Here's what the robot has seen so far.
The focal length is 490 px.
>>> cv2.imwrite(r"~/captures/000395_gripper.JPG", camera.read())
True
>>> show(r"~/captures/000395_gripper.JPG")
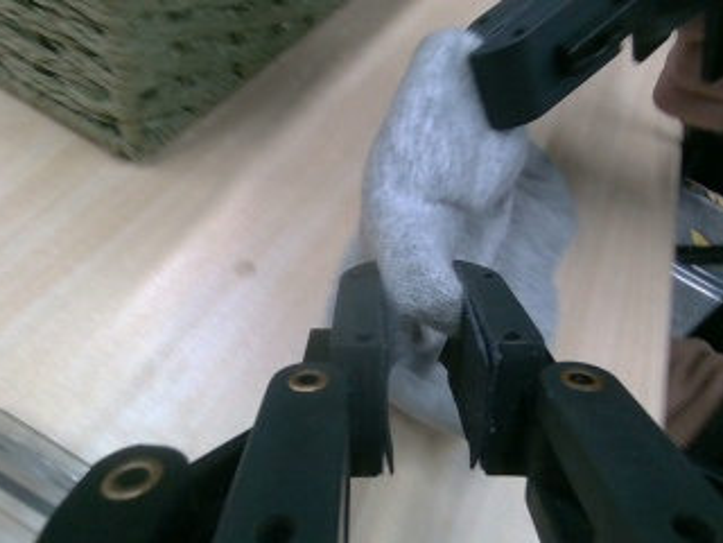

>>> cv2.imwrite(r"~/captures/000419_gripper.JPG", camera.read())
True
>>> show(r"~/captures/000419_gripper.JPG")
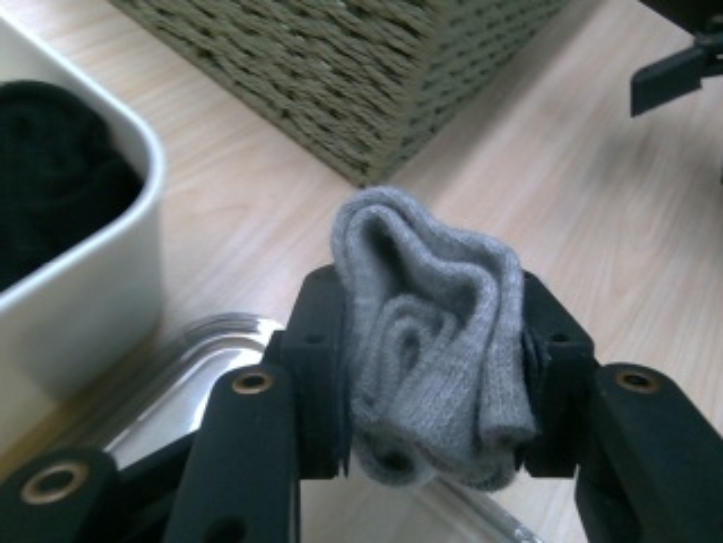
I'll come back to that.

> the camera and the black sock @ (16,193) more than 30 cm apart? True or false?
false
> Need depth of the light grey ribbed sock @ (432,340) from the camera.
9.2 cm
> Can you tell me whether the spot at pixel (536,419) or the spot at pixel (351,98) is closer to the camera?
the spot at pixel (536,419)
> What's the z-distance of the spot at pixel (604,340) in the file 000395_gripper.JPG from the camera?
18.4 cm
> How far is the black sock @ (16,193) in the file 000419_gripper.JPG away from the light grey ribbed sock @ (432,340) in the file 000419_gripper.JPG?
11.1 cm
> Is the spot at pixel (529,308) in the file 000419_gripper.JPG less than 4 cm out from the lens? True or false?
false
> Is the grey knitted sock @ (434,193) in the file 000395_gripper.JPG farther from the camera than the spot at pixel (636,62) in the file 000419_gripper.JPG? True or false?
false
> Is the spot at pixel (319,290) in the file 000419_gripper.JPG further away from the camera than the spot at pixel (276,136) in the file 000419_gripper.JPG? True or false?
false
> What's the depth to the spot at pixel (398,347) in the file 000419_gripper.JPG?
9.2 cm
